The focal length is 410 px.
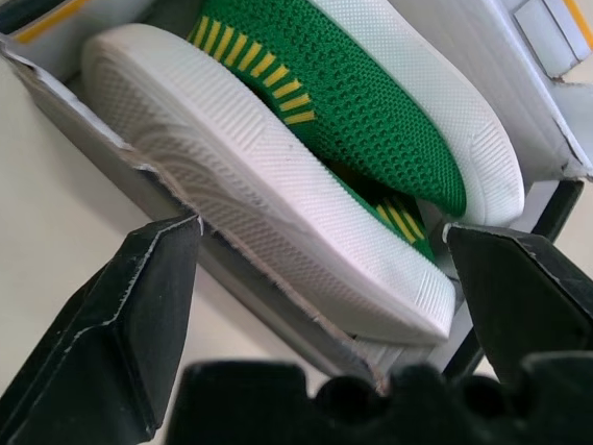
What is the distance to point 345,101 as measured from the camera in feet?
0.401

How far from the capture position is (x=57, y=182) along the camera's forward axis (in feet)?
0.433

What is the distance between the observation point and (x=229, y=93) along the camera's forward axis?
0.104 metres

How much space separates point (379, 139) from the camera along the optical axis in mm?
126

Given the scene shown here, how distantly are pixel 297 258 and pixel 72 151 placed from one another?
84 millimetres

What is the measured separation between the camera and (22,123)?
0.128m

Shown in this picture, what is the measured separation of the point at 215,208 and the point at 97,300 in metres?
0.053

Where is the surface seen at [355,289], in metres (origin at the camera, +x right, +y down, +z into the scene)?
(0.016, 0.018, 0.115)

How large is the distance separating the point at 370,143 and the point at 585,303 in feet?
0.257

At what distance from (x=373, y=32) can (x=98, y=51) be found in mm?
75

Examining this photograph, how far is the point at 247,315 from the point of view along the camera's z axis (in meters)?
0.160

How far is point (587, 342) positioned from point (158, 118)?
0.319 feet

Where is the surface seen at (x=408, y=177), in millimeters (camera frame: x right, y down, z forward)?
(36, -14, 131)

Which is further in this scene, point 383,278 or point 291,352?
point 291,352

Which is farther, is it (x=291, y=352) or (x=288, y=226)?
(x=291, y=352)

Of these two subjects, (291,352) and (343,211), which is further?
(291,352)

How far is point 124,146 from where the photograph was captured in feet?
0.333

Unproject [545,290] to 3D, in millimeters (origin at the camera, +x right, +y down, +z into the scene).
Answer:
(40, 11, 66)

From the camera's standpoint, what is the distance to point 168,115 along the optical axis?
0.100m

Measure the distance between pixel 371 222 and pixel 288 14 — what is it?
0.209 feet

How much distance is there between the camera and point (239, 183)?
10.4 cm
